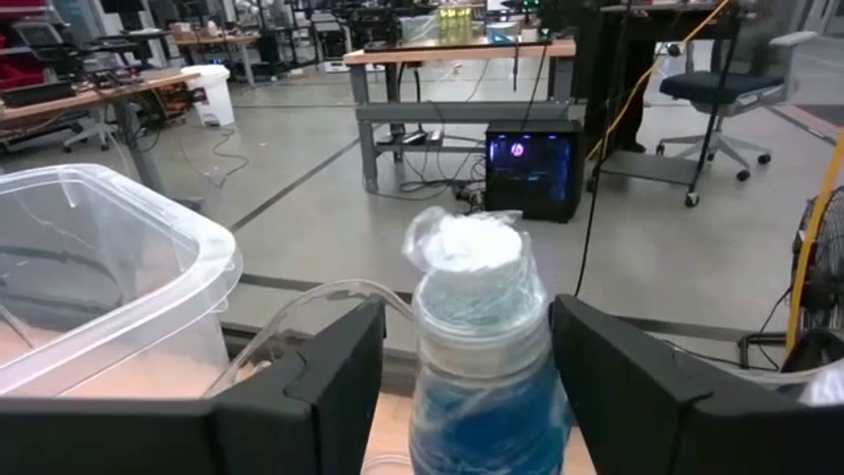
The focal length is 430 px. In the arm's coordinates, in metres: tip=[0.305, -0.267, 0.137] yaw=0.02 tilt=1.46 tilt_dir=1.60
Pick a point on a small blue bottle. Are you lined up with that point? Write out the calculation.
Small blue bottle: pixel (482, 345)
Spot straight below the gripper: (465, 312)
Offset right in the image ~ 0.003 m
Offset up in the image ~ -0.013 m
Image right, in the arm's axes = (cos(yaw), sin(yaw)) = (cos(0.02), sin(0.02)) = (1.000, 0.020)
Image up, in the arm's axes = (-sin(yaw), cos(yaw)) = (-0.020, 1.000)
Move = offset right * image right + offset up * image up = 0.003 * (1.000, 0.020) + (-0.013) * (-0.020, 1.000) = (0.003, -0.013) m
Target = tip + move = (0.305, -0.267) + (0.003, -0.013) = (0.308, -0.280) m
Length of the move = sqrt(0.003**2 + (-0.013)**2) = 0.013 m
Lined up (within 0.02 m)? 0.013 < 0.02, so yes
